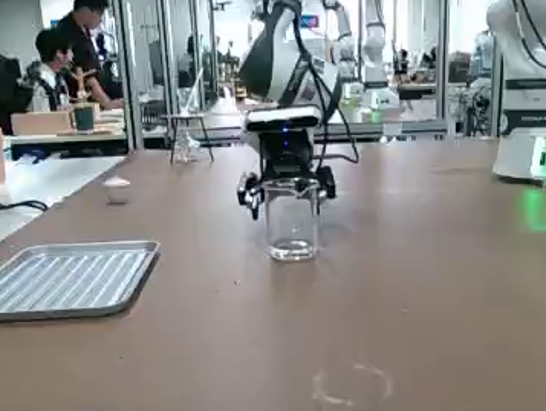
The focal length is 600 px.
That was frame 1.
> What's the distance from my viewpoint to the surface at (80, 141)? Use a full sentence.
The surface at (80, 141) sits 252.1 cm from the camera.
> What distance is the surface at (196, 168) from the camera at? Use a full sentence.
From the viewpoint of this photo, the surface at (196, 168) is 156.3 cm away.
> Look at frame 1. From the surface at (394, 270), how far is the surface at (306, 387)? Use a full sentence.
In the real scene, the surface at (394, 270) and the surface at (306, 387) are separated by 29.5 cm, point to point.
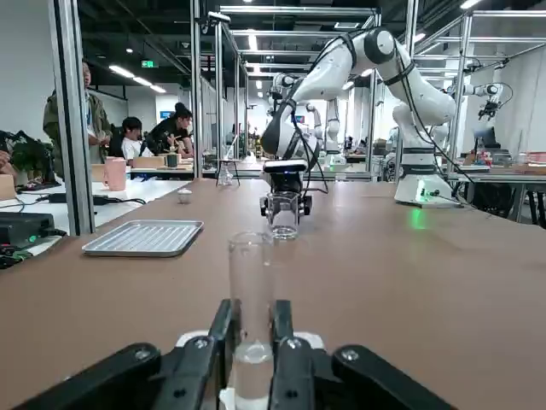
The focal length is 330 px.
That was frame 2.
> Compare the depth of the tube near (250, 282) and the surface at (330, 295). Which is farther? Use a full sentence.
Depth comparison of the tube near (250, 282) and the surface at (330, 295): the farther is the surface at (330, 295).
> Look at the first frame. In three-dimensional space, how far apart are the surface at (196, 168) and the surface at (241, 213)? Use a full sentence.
The surface at (196, 168) and the surface at (241, 213) are 53.9 cm apart.
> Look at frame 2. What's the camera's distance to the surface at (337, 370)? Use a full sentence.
The distance from the camera to the surface at (337, 370) is 10.1 cm.
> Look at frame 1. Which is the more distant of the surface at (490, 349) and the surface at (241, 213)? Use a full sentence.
Between the surface at (241, 213) and the surface at (490, 349), the one that lies farther from the camera is the surface at (241, 213).
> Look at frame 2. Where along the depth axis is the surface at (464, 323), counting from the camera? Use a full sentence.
From where the picture was taken, the surface at (464, 323) is about 41.5 cm away.
